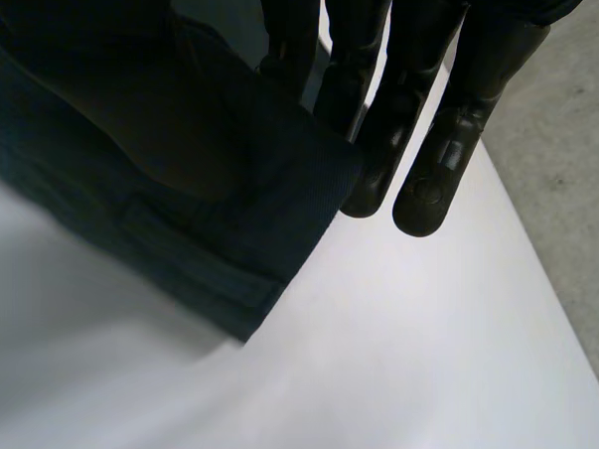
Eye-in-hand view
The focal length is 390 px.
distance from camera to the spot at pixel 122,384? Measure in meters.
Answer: Estimated at 0.184 meters.
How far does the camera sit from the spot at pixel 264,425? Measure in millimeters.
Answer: 221 millimeters or so.
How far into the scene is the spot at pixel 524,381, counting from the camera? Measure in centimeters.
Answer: Around 44.9 centimeters.
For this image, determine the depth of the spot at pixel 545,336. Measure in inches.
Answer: Maybe 21.3 inches.
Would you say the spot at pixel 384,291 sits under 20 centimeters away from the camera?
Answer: No.
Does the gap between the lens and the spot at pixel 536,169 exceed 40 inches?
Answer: No.
